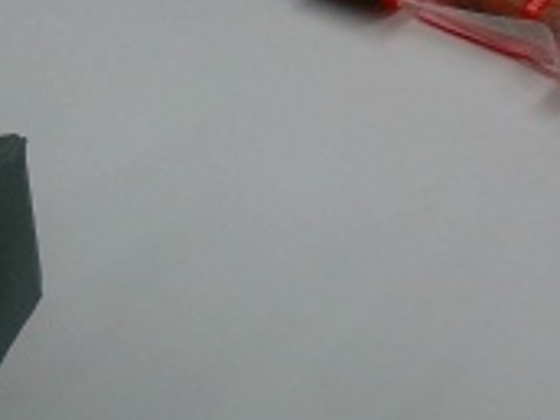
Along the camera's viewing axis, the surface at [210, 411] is 16.7cm out.
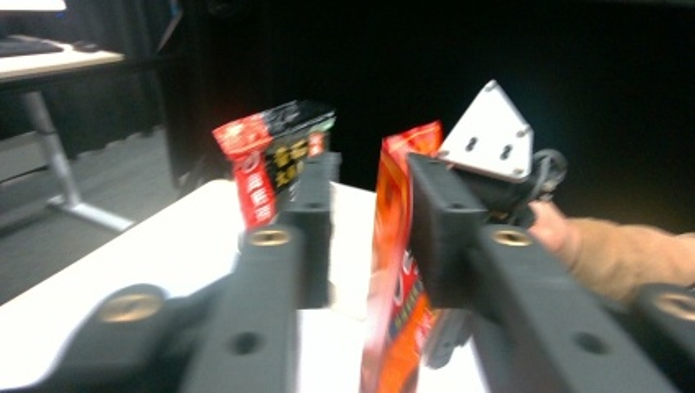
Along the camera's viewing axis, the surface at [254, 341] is 5.3cm out.
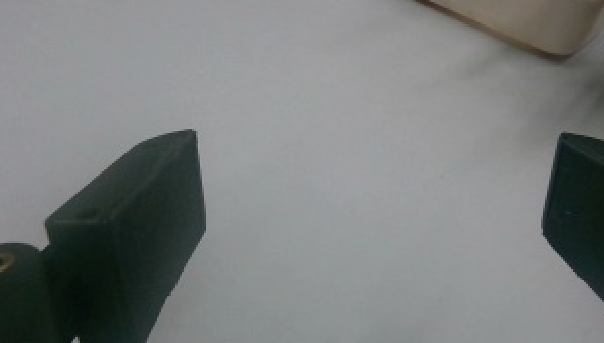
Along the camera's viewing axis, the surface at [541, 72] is 32.0cm out.
